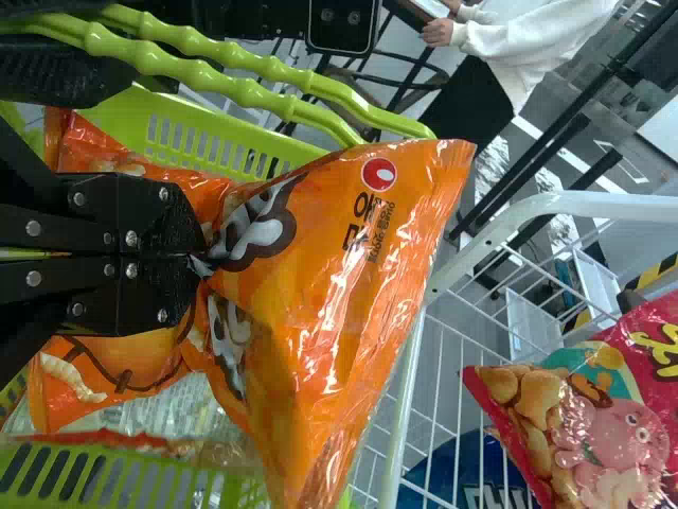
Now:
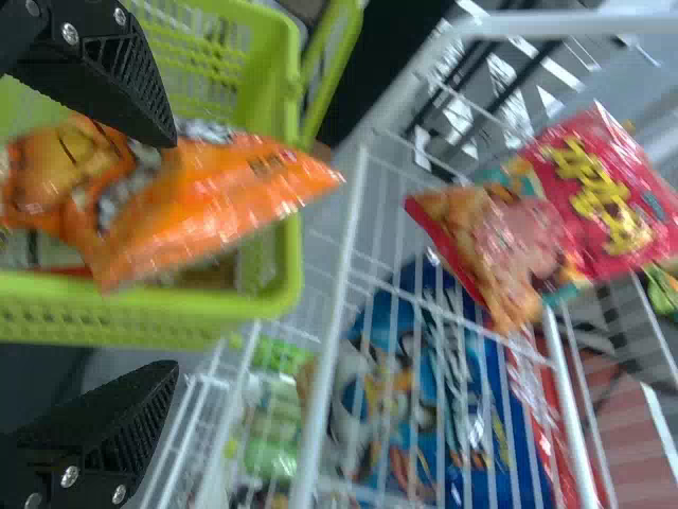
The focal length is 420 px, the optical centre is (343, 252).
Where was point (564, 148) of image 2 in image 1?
[662, 340]
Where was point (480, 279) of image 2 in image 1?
[560, 498]
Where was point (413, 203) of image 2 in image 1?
[474, 376]
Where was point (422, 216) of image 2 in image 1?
[484, 396]
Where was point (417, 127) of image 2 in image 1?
[462, 233]
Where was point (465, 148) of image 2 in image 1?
[511, 258]
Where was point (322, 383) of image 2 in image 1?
out of view
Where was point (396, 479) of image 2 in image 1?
out of view
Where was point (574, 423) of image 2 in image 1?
out of view
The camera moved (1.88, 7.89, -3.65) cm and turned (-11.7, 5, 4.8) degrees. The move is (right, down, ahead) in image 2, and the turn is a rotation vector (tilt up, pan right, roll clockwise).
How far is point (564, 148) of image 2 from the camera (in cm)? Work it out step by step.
In image 1: (662, 340)
Lens distortion: small
Without the rotation = (662, 340) rotated by (11.7, -5, -4.8) degrees = (606, 227)
Parallax in y = 227 - 148 = 79 px
Pixels from centre = 227 - 252 = -25 px
Depth = (focal length × move down - pixels from centre × move ahead) / parallax = (420 × 7.89 - (-25) × (-3.65)) / 79 = (3313.8 - 91.25) / 79 = 3222.55 / 79 = 40.8 cm
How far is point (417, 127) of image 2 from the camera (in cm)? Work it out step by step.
In image 1: (462, 233)
Lens distortion: small
Without the rotation = (462, 233) rotated by (11.7, -5, -4.8) degrees = (421, 138)
Parallax in y = 138 - 127 = 11 px
Pixels from centre = 138 - 252 = -114 px
Depth = (focal length × move down - pixels from centre × move ahead) / parallax = (420 × 7.89 - (-114) × (-3.65)) / 11 = (3313.8 - 416.1) / 11 = 2897.7 / 11 = 263.4 cm
